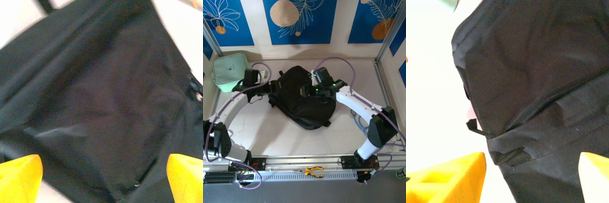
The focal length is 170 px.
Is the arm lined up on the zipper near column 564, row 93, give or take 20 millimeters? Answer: nope
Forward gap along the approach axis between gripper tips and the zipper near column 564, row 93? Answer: That'd be 93 millimeters.
